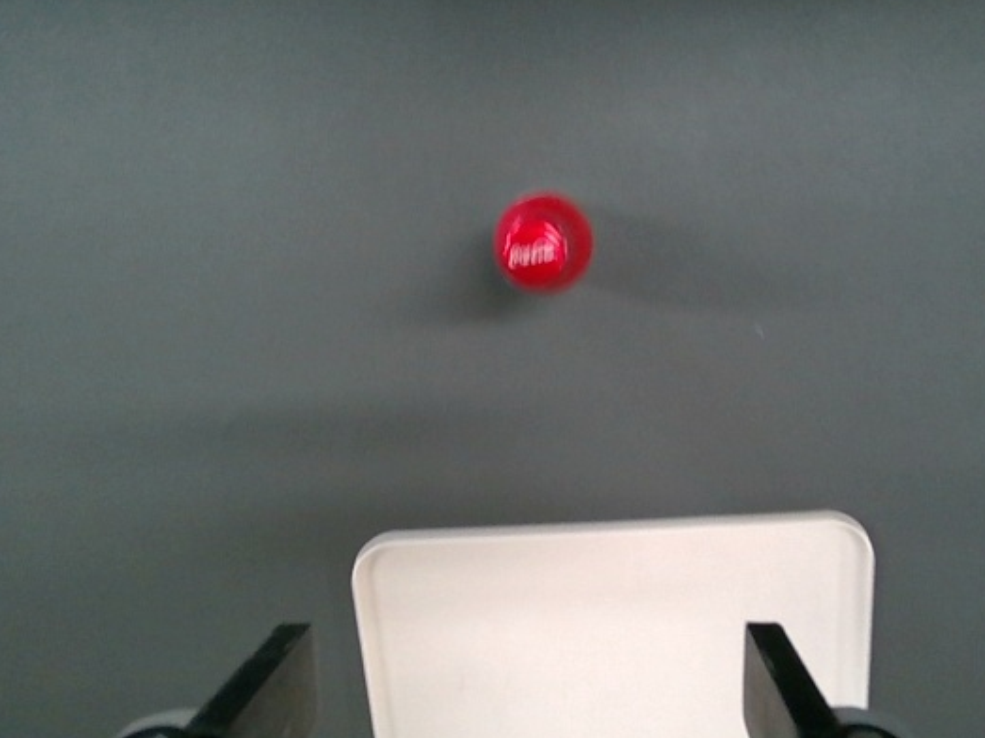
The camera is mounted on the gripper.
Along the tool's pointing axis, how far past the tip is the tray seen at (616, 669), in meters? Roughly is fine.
around 0.37 meters
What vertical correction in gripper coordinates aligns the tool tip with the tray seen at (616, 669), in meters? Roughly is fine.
down 0.21 meters
